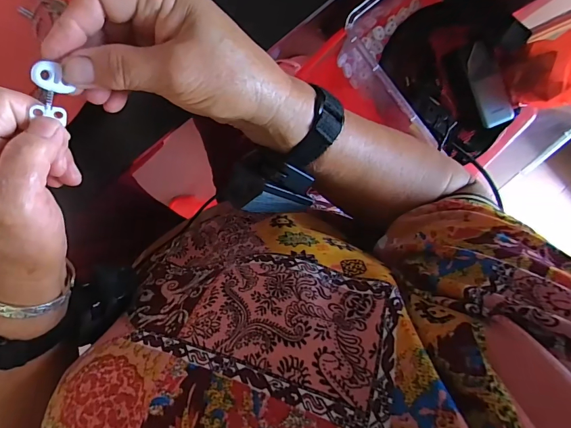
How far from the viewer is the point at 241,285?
0.246 m

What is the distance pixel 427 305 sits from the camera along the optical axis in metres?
0.225

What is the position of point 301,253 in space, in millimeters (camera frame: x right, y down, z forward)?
(9, 25, 254)

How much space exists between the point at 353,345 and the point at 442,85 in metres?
0.542

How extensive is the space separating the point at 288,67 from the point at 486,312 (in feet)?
3.042

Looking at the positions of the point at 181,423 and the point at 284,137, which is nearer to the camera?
the point at 181,423

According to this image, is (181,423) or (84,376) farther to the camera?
(84,376)

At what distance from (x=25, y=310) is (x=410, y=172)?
0.277 metres

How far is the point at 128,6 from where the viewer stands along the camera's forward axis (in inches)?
7.29

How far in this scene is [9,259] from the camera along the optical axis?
0.628 ft

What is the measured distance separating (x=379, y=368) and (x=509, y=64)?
1.957ft

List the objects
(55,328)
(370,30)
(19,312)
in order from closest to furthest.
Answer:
(19,312), (55,328), (370,30)

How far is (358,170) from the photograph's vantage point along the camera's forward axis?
28.5cm

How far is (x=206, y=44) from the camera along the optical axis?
0.626 ft

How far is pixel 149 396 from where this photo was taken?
206mm

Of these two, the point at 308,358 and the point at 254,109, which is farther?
the point at 254,109

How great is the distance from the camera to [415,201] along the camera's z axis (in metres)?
0.310

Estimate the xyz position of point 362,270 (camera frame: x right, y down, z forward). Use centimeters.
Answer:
(4.5, 3.3, 23.8)

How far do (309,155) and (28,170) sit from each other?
168 millimetres

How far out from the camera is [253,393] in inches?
7.94

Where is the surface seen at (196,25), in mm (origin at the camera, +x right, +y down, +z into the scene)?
(-47, -98, 189)

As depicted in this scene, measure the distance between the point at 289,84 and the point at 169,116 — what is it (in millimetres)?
139

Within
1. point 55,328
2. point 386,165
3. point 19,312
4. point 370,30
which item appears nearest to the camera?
point 19,312
